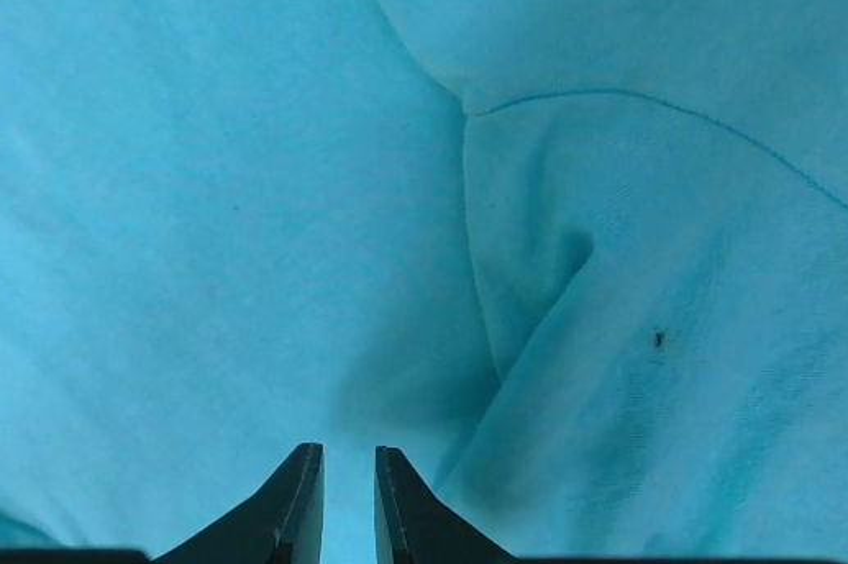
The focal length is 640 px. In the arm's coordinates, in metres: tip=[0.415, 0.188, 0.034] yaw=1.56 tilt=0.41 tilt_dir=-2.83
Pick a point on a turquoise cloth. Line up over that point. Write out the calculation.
Turquoise cloth: pixel (542, 240)
Spot straight below the gripper: (355, 419)
Gap right in the image ≈ 0.039 m
Gap up in the image ≈ 0.051 m
Image right, in the arm's axes = (cos(yaw), sin(yaw)) = (cos(1.56), sin(1.56)) = (0.011, 1.000)
Image up, in the arm's axes = (-sin(yaw), cos(yaw)) = (-1.000, 0.011)
Move = gap right × image right + gap up × image up = 0.039 × (0.011, 1.000) + 0.051 × (-1.000, 0.011) = (-0.051, 0.040) m
Target = tip + move = (0.415, 0.188) + (-0.051, 0.040) = (0.364, 0.228) m
Distance to move = √((-0.051)² + 0.040²) = 0.065 m
Already lined up (within 0.02 m)? 0.065 ≥ 0.02, so no
